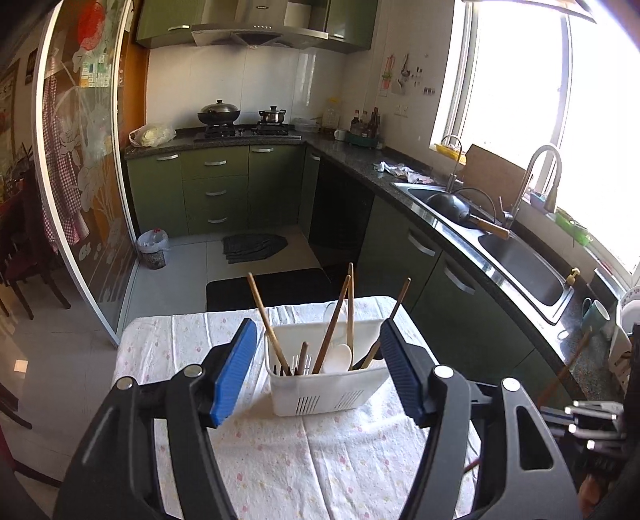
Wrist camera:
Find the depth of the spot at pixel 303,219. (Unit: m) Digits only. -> 1.886
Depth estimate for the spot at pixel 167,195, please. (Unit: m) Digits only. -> 1.456
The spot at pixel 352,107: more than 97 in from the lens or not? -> No.
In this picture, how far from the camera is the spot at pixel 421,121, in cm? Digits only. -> 128.1
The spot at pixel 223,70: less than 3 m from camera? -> Yes.
